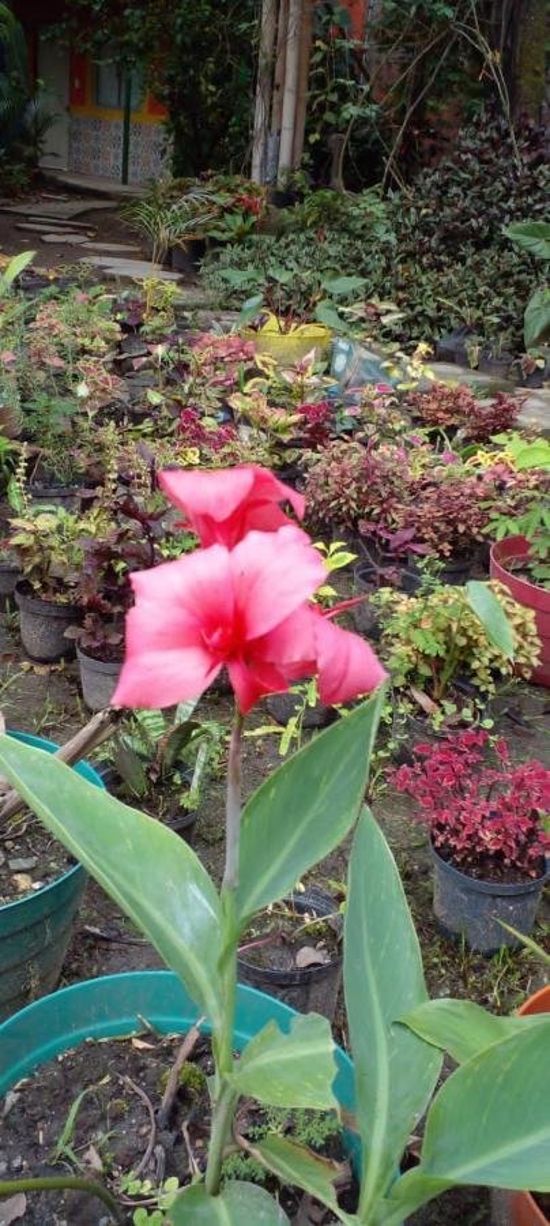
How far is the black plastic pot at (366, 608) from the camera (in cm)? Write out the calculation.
Edges: (367, 562), (366, 637)
Actual span ≈ 27.1 cm
Apparent span = √((367 - 366)² + (637 - 562)²) = 75 px
Focal length ≈ 1050 px
Depth = focal length × actual span / apparent span = 1050 × 27.1 / 75 = 379.4 cm
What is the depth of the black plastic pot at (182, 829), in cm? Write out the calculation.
Edges: (188, 810), (188, 843)
Actual span ≈ 8.0 cm
Apparent span = 843 - 810 = 33 px
Depth = focal length × actual span / apparent span = 1050 × 8.0 / 33 = 254.5 cm
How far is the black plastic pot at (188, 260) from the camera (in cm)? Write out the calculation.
Edges: (188, 239), (188, 277)
Actual span ≈ 31.5 cm
Apparent span = 277 - 239 = 38 px
Depth = focal length × actual span / apparent span = 1050 × 31.5 / 38 = 870.4 cm
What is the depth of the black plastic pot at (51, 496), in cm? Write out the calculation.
Edges: (30, 493), (79, 499)
Actual span ≈ 20.1 cm
Apparent span = √((79 - 30)² + (499 - 493)²) = 49 px
Depth = focal length × actual span / apparent span = 1050 × 20.1 / 49 = 430.7 cm
